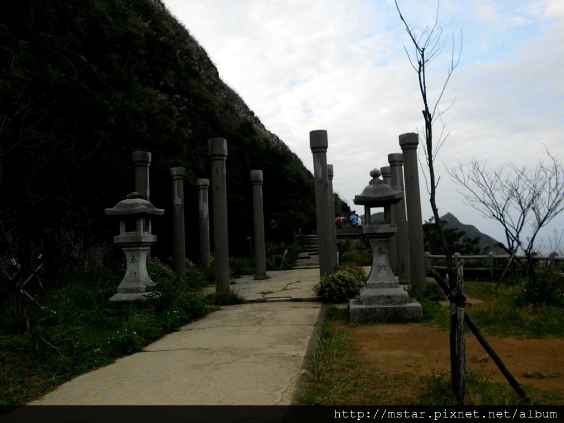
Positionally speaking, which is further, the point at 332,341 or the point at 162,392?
the point at 332,341

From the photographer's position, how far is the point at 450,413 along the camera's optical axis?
286cm

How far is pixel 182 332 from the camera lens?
6.23m

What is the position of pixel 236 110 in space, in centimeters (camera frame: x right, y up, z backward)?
(-321, 711, -2997)

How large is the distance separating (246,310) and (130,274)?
220 cm

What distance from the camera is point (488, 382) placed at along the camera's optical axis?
134 inches

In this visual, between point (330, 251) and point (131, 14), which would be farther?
point (131, 14)

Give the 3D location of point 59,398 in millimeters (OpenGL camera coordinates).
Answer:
(-1884, -1581, -3584)

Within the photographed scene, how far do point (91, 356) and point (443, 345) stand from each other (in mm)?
3998

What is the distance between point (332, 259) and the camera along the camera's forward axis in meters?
9.65

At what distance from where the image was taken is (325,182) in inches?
377

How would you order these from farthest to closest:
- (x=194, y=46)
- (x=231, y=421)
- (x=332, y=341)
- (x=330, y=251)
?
(x=194, y=46)
(x=330, y=251)
(x=332, y=341)
(x=231, y=421)

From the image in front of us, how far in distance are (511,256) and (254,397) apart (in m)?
6.72

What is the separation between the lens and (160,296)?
728 centimetres

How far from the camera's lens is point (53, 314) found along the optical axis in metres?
5.85

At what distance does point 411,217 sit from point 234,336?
4.73 metres

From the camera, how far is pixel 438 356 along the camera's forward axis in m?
4.43

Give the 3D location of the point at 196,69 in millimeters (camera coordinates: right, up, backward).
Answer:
(-5393, 9023, -26859)

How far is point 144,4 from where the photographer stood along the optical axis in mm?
25938

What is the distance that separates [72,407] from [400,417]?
2496mm

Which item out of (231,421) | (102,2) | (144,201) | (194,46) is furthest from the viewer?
(194,46)

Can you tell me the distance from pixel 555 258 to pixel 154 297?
7737 millimetres

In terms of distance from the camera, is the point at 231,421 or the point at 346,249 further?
the point at 346,249
